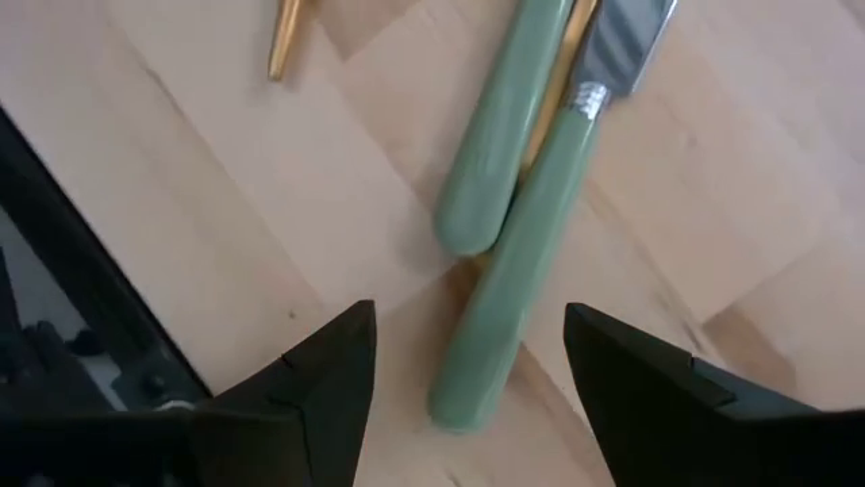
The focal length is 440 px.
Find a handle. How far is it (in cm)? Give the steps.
Position in the image: (481, 177)
Edges: (474, 114), (530, 132)
Apparent size = sqrt((530 - 474)^2 + (132 - 114)^2) = 59 px
Physical size ≈ 1.7 cm
Depth = focal length * physical size / apparent size = 440 * 1.7 / 59 = 12.7 cm
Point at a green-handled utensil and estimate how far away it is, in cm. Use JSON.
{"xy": [550, 176], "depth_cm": 12.8}
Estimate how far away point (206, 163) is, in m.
0.142
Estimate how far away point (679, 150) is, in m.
0.124
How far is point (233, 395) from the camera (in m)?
0.062
